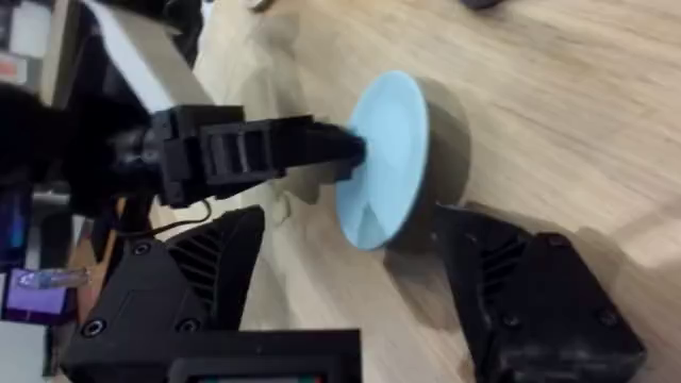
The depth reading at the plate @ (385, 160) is 24.5 centimetres.
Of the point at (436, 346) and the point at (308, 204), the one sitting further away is the point at (308, 204).
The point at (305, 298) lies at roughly 32.7 centimetres from the camera.
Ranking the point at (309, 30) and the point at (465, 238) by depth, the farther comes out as the point at (309, 30).
